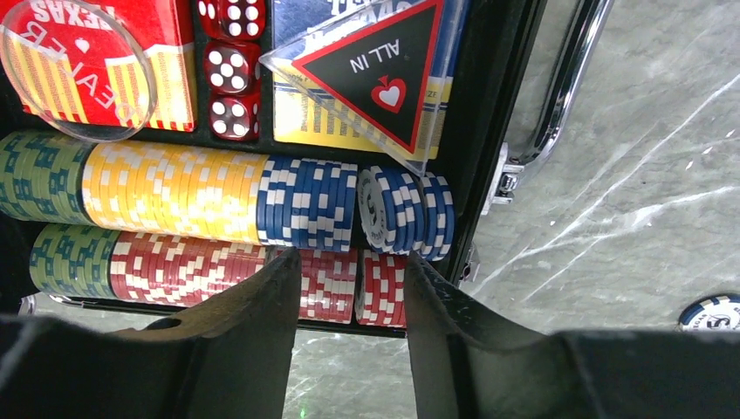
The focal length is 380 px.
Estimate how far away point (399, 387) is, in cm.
28.5
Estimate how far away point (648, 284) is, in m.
0.223
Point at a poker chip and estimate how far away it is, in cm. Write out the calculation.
Position in the image: (72, 248)
Edges: (31, 257), (110, 263)
Apparent size = √((110 - 31)² + (263 - 257)²) = 79 px
Actual size ≈ 3.5 cm
Distance from the camera = focal length · actual size / apparent size = 380 · 3.5 / 79 = 16.8 cm
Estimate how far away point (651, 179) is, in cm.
18.6
